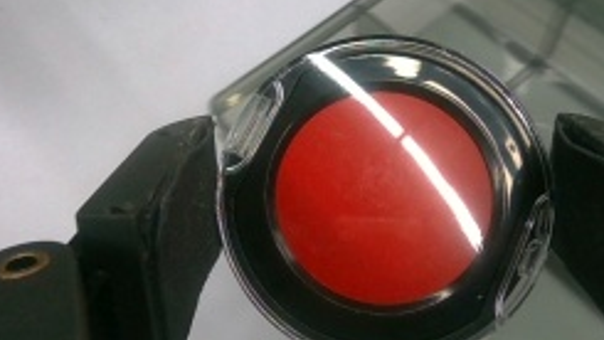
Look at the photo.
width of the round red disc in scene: 0.03 m.
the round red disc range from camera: 0.09 m.
